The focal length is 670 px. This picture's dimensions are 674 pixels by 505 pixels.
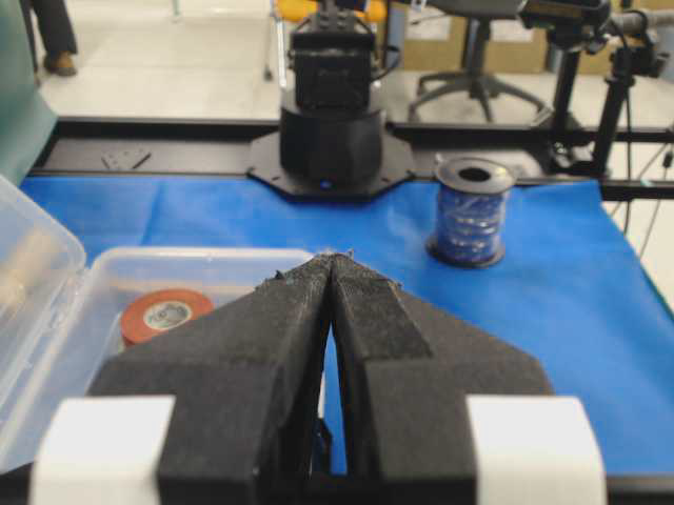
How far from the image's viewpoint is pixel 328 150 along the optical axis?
688mm

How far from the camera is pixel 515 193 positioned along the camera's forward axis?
0.727m

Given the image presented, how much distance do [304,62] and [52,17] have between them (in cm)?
285.5

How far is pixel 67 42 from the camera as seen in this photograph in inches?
124.54

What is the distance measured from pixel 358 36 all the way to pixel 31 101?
0.376 m

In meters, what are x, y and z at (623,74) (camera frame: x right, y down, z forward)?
(0.338, -0.197, 0.754)

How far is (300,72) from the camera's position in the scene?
0.662 meters

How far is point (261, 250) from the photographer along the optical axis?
49.1 cm

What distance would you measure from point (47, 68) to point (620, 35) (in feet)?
9.973

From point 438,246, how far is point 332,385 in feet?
0.662

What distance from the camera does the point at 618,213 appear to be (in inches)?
31.79

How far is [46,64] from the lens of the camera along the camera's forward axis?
3.195 metres

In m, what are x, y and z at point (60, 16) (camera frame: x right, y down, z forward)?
(-1.230, -1.080, 3.101)

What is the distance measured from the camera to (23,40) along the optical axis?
68.3 centimetres
